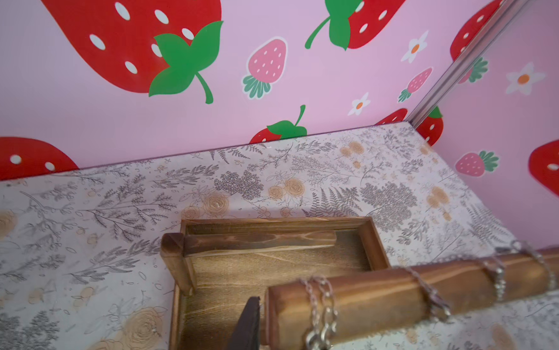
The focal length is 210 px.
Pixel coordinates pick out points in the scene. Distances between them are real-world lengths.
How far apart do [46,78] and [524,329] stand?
29.95 inches

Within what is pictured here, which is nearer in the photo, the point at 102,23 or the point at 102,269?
the point at 102,23

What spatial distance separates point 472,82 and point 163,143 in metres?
0.735

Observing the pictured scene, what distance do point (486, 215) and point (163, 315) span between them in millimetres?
662

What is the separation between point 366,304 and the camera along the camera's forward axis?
0.065 m

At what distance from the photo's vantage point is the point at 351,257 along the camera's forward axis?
34.1cm

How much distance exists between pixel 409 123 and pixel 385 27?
319 mm

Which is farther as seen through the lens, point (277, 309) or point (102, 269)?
point (102, 269)

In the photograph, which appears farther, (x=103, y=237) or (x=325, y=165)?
(x=325, y=165)

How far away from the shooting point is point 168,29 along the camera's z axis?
263 mm

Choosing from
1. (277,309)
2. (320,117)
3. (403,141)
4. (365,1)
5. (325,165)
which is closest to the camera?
(277,309)

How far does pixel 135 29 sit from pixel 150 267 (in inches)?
10.48

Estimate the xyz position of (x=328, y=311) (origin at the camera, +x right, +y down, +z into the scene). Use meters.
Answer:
(0.015, 0.038, 0.062)

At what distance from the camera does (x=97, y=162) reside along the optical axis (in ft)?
1.117

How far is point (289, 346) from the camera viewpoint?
0.060 m

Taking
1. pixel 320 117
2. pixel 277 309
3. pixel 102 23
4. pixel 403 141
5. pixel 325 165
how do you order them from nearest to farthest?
pixel 277 309 < pixel 102 23 < pixel 325 165 < pixel 320 117 < pixel 403 141

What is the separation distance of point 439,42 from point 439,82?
0.488ft

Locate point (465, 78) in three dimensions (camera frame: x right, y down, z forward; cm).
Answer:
(48.5, -23.5, 56.1)

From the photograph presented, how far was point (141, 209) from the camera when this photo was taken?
308 mm

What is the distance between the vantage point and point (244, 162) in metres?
0.400

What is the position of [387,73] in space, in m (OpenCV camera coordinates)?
(0.242, -0.210, 0.482)

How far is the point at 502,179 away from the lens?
52.7 centimetres

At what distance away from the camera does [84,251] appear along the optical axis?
0.263m
